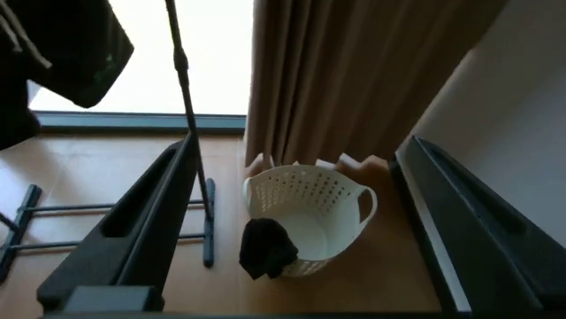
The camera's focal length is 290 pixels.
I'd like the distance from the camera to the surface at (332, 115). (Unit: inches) Somewhere near 47.3 in.
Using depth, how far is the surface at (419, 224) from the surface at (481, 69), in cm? roughly 69.5 cm
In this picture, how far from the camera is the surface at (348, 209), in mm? The depth is 1105 mm.
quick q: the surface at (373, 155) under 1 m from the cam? no
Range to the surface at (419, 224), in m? Estimated at 1.315 m.
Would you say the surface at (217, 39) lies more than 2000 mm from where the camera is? no
